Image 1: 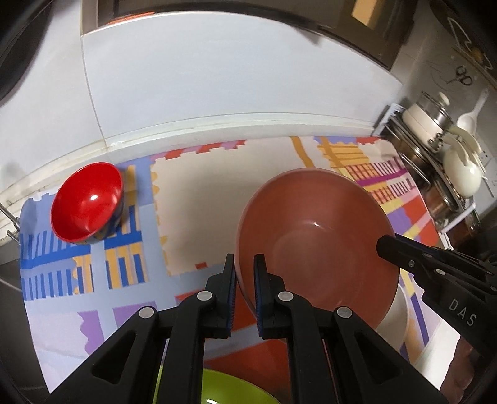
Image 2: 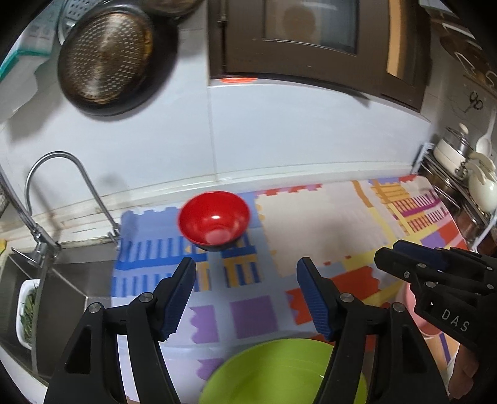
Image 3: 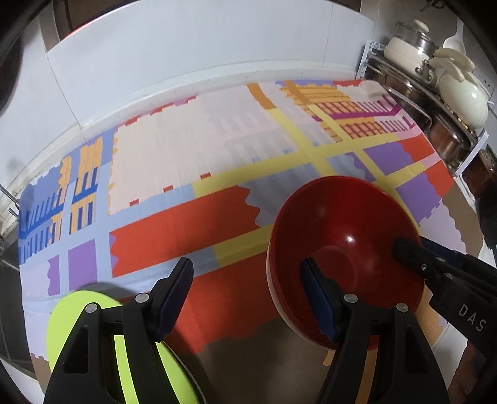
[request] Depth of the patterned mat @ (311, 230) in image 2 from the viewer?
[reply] approximately 0.359m
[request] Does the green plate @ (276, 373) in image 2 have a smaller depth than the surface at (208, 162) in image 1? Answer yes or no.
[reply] yes
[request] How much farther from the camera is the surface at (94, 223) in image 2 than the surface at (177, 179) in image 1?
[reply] 0.087m
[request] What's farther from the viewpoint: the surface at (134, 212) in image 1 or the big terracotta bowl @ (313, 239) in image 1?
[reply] the surface at (134, 212) in image 1
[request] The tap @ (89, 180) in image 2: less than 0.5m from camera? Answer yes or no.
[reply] yes
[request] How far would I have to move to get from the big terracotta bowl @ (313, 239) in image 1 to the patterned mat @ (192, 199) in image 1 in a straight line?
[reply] approximately 0.181m
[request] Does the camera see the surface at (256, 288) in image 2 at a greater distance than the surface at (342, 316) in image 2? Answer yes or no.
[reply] yes
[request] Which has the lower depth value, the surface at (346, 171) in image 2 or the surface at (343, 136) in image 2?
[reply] the surface at (343, 136) in image 2
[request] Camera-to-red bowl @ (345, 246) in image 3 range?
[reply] approximately 0.152m
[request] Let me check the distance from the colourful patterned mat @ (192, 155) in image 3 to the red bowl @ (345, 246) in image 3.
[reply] approximately 0.214m
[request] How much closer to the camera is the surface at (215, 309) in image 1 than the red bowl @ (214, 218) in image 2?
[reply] 0.279m
